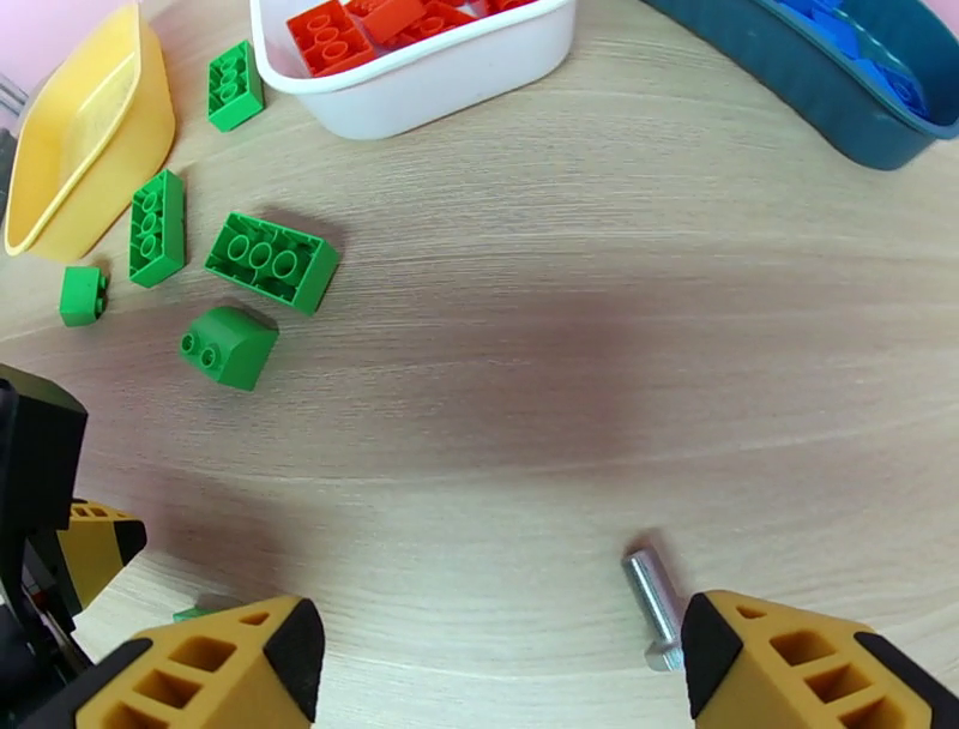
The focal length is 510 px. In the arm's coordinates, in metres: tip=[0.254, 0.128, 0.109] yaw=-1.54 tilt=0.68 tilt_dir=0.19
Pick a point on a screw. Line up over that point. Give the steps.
Screw: pixel (653, 606)
Spot straight below the gripper: (534, 552)
Offset right in the image: about 0.045 m
Offset up in the image: about -0.021 m
Image right, in the arm's axes = (cos(yaw), sin(yaw)) = (cos(-1.54), sin(-1.54)) = (0.031, -1.000)
Image up, in the arm's axes = (-sin(yaw), cos(yaw)) = (1.000, 0.031)
Move = offset right * image right + offset up * image up = 0.045 * (0.031, -1.000) + (-0.021) * (1.000, 0.031) = (-0.020, -0.046) m
Target = tip + move = (0.254, 0.128) + (-0.020, -0.046) = (0.234, 0.082) m
Length of the move = sqrt((-0.020)^2 + (-0.046)^2) = 0.050 m
Lined up before the move (within 0.02 m)? 0.050 >= 0.02, so no
